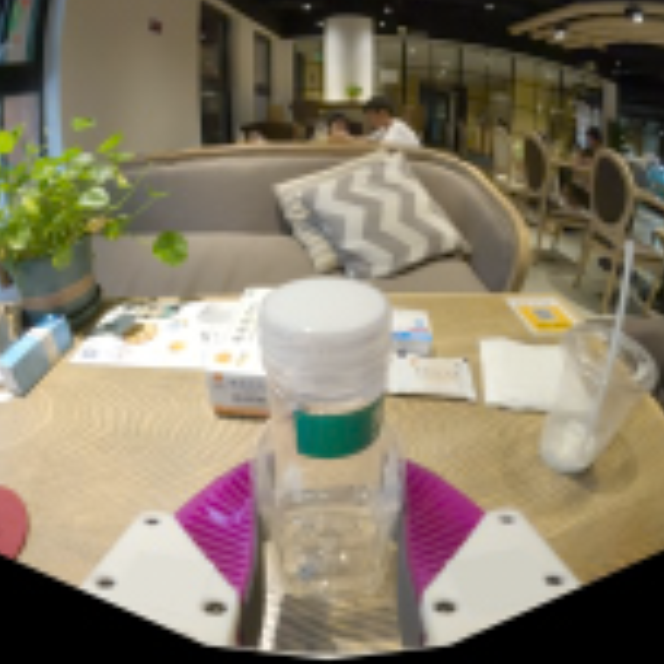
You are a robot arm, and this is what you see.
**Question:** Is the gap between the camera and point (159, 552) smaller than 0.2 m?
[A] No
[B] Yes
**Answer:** B

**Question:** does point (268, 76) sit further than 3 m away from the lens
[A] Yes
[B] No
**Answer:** A

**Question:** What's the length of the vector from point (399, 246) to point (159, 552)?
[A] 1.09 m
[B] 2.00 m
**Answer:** A

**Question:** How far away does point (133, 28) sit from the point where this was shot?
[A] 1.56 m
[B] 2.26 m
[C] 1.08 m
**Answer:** A

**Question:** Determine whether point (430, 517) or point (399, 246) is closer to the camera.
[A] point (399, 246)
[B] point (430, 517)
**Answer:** B

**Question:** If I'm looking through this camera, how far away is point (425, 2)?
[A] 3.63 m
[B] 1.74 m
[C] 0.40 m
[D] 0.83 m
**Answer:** A

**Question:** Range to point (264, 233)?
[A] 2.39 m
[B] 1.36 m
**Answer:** B

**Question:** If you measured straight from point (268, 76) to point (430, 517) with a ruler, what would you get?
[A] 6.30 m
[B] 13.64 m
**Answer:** A

